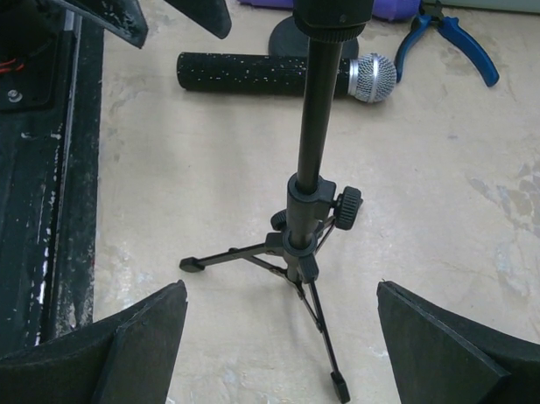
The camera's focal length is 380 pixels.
**For this image, determine the depth of the black mic tripod at pixel [333, 6]. Report lengths in cm. Just the number.**
10

**For this image, determine the depth of the black-silver microphone at pixel [227, 73]. Report lengths in cm. Just the number.**
40

**Which way, and how far, should the hand shift sideways to be centered on the black-silver microphone at pixel [227, 73] in cm? Just the number. Positive means right.**
-6

**gripper to the black mic tripod at pixel [333, 6]: go left or go right?**
right

